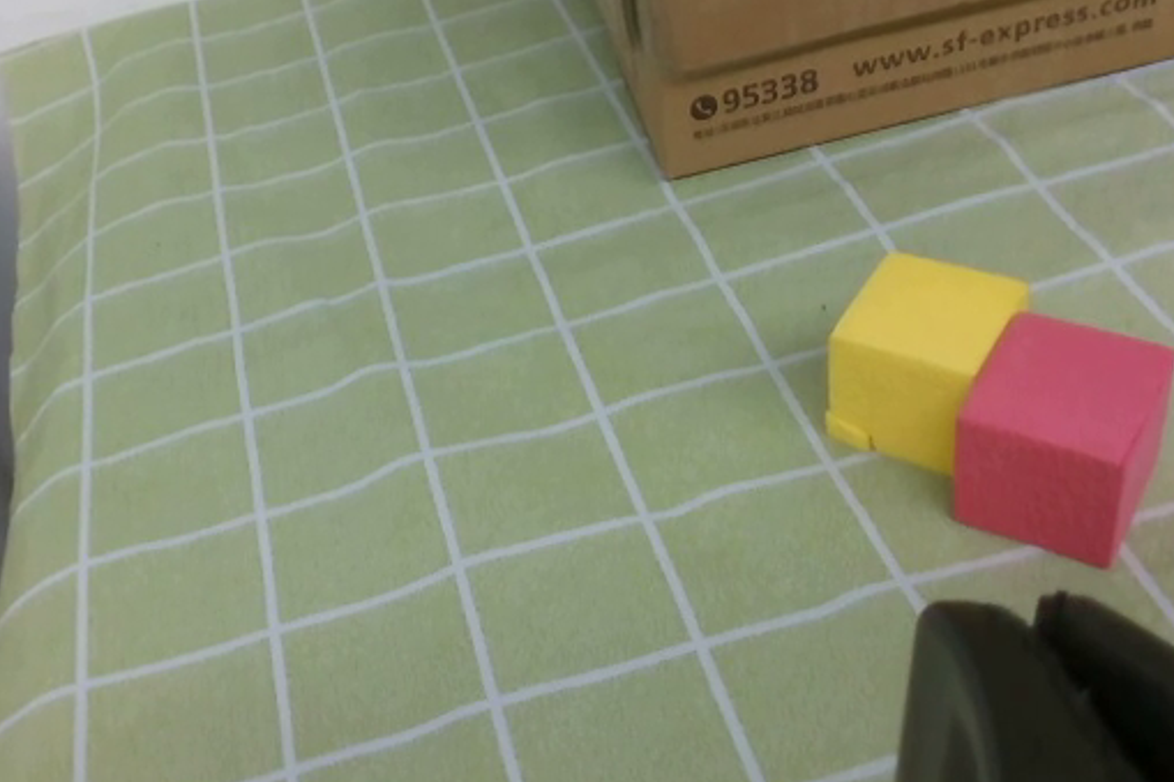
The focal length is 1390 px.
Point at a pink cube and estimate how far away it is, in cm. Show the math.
Location: (1062, 418)
Opposite edges: (1025, 540), (1091, 329)
Size in pixels = sqrt((1091 - 1025)**2 + (540 - 329)**2) = 221 px
True size ~ 5.1 cm
Distance from the camera = focal length * true size / size in pixels = 1390 * 5.1 / 221 = 32.1 cm
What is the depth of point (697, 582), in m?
0.333
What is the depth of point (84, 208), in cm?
51.3
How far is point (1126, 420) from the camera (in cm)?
30.1
